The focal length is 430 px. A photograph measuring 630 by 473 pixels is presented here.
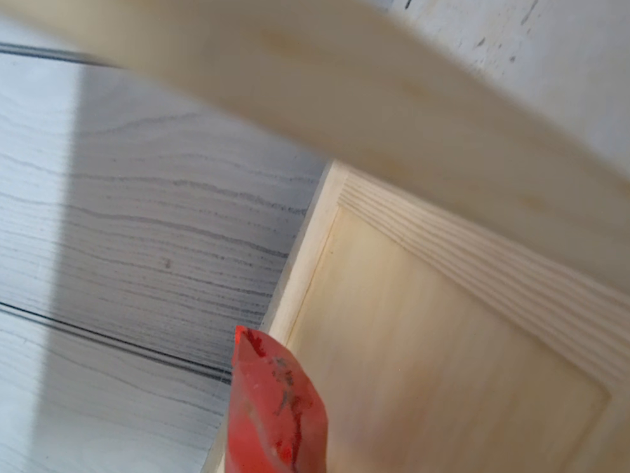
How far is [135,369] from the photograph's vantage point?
0.324 m

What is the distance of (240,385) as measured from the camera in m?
0.114

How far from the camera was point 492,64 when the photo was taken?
0.174m

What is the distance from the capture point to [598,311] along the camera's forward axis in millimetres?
95

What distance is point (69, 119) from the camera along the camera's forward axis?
0.838 feet

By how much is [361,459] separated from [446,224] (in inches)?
3.34

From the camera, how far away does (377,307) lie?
0.546ft

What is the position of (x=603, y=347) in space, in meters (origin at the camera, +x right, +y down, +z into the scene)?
(0.063, 0.023, 0.092)

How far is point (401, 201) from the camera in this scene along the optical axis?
171 millimetres

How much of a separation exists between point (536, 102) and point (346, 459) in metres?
0.139

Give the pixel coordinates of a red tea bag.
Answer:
(272, 433)

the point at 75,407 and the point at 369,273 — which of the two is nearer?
the point at 369,273

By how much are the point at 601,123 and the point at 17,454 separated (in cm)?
41.5

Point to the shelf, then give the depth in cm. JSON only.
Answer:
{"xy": [469, 402], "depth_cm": 11.8}

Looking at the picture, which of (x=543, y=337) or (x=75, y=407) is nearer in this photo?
(x=543, y=337)

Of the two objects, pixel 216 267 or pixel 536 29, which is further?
pixel 216 267

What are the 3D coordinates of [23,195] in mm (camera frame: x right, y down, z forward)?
(-177, -22, 261)

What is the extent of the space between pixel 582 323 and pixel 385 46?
0.301ft

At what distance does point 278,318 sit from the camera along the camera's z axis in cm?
23.4
